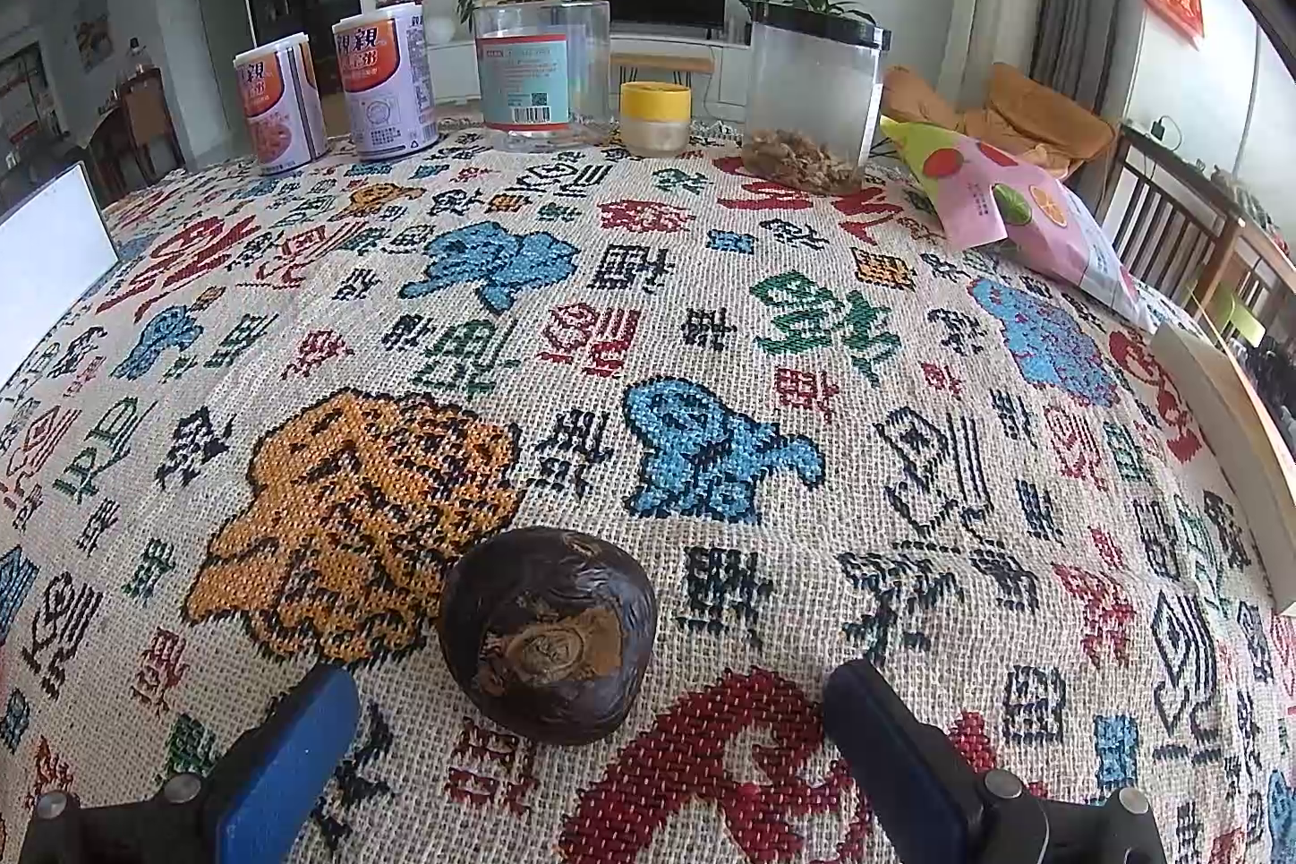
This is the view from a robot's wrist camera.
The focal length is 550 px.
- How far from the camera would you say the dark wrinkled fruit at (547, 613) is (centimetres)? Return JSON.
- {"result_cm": 9}
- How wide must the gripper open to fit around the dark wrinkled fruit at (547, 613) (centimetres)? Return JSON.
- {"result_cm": 4}
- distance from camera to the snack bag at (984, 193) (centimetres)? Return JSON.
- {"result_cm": 20}
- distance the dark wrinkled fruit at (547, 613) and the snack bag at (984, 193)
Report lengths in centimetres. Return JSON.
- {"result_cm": 31}
